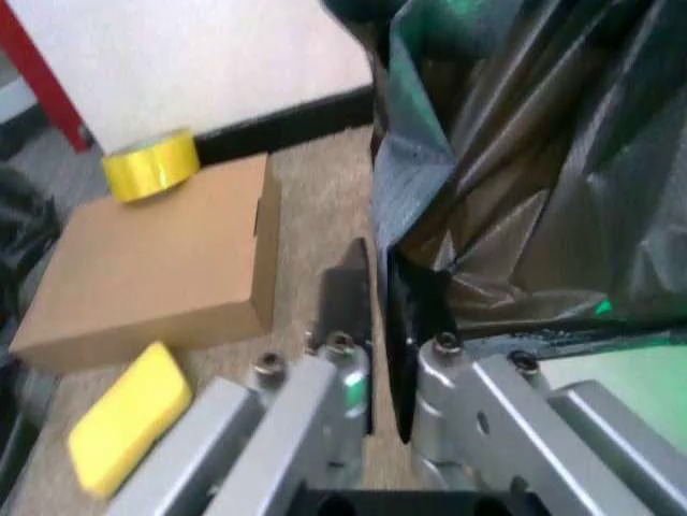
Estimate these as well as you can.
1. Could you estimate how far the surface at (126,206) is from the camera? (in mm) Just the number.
481
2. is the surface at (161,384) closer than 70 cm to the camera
yep
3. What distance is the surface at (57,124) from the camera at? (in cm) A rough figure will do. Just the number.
67
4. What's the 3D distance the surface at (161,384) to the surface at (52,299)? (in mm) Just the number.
185
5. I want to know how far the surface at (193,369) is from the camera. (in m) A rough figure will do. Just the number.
0.40
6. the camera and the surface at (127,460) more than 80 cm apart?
nope
